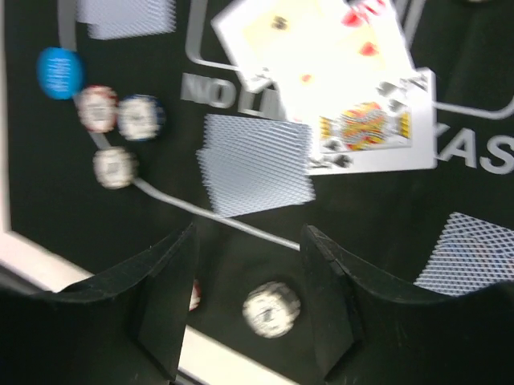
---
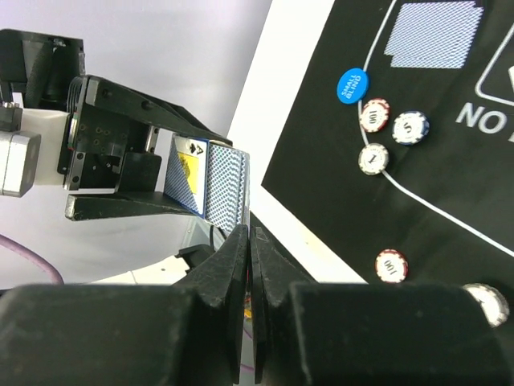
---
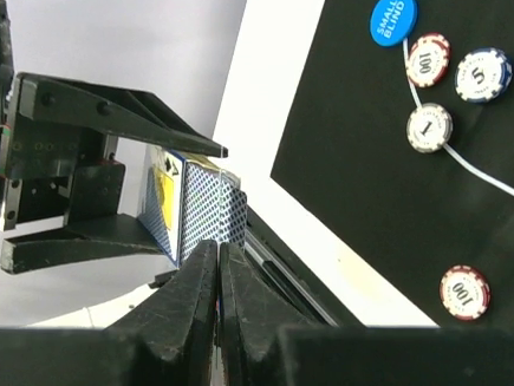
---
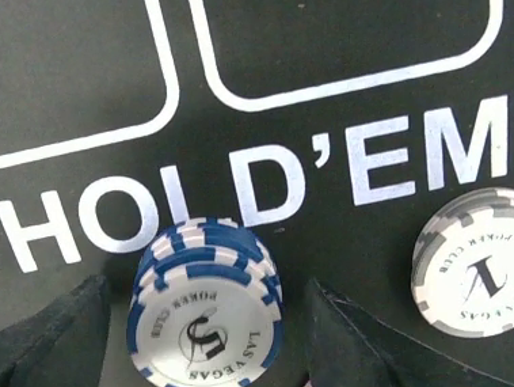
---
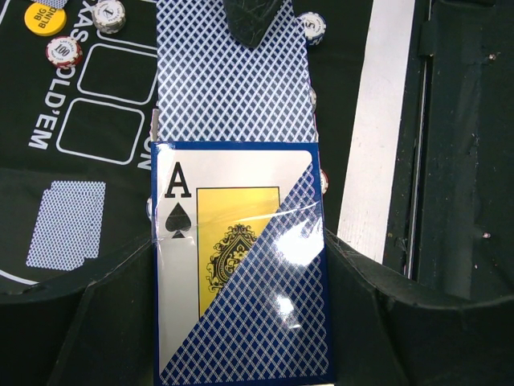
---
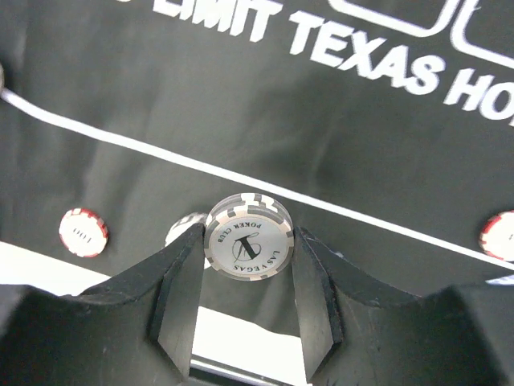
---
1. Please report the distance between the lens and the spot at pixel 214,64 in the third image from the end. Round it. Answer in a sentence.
Along the camera's viewing axis, the spot at pixel 214,64 in the third image from the end is 13 cm out.
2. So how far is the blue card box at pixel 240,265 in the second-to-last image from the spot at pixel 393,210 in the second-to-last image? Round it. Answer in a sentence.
The distance from the blue card box at pixel 240,265 in the second-to-last image to the spot at pixel 393,210 in the second-to-last image is 31 cm.
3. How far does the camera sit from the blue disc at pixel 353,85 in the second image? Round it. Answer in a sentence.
Measured from the camera, the blue disc at pixel 353,85 in the second image is 45 cm away.
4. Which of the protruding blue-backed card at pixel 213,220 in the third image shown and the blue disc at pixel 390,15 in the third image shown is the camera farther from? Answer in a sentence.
Looking at the protruding blue-backed card at pixel 213,220 in the third image shown and the blue disc at pixel 390,15 in the third image shown, the one further back is the blue disc.
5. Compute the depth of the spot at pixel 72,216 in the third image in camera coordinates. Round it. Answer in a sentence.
The camera is separated from the spot at pixel 72,216 in the third image by 30 cm.
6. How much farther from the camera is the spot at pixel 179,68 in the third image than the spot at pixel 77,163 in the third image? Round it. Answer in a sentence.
The depth of the spot at pixel 179,68 in the third image minus the depth of the spot at pixel 77,163 in the third image comes out to 40 cm.
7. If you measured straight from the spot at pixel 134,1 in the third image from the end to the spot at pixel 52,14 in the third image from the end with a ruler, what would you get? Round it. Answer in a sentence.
distance from the spot at pixel 134,1 in the third image from the end to the spot at pixel 52,14 in the third image from the end is roughly 2 cm
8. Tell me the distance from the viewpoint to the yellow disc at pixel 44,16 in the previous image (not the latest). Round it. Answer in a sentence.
In camera coordinates, the yellow disc at pixel 44,16 in the previous image (not the latest) has a depth of 40 cm.
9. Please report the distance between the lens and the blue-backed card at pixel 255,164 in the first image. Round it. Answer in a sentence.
Judging by eye, the blue-backed card at pixel 255,164 in the first image is 26 cm from the camera.
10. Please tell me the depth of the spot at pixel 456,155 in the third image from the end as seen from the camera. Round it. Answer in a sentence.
Relative to the camera, the spot at pixel 456,155 in the third image from the end sits at a depth of 14 cm.
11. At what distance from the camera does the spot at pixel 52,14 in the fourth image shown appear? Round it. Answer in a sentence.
The z-distance from the camera to the spot at pixel 52,14 in the fourth image shown is 12 cm.
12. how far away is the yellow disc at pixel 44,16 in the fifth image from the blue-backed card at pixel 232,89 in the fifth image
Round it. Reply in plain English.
Straight-line distance, the blue-backed card at pixel 232,89 in the fifth image to the yellow disc at pixel 44,16 in the fifth image: 42 cm.
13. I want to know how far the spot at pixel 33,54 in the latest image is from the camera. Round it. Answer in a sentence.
Along the camera's viewing axis, the spot at pixel 33,54 in the latest image is 22 cm out.
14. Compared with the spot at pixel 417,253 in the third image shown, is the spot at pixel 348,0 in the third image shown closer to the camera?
nope
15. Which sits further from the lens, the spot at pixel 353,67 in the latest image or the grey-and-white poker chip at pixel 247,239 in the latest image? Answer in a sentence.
Comparing the spot at pixel 353,67 in the latest image and the grey-and-white poker chip at pixel 247,239 in the latest image, the more distant object is the spot at pixel 353,67 in the latest image.
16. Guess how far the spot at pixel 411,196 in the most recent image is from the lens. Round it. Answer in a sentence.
From where the picture was taken, the spot at pixel 411,196 in the most recent image is about 23 cm away.
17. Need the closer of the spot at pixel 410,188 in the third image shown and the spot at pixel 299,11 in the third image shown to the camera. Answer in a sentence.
Of the spot at pixel 410,188 in the third image shown and the spot at pixel 299,11 in the third image shown, the shallower in depth is the spot at pixel 410,188 in the third image shown.
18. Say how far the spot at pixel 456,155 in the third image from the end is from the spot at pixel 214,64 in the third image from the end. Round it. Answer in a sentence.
The Euclidean distance from the spot at pixel 456,155 in the third image from the end to the spot at pixel 214,64 in the third image from the end measures 7 cm.
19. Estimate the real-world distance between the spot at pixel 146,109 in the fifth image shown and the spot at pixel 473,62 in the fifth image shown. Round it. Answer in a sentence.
A string stretched from the spot at pixel 146,109 in the fifth image shown to the spot at pixel 473,62 in the fifth image shown would measure 43 cm.
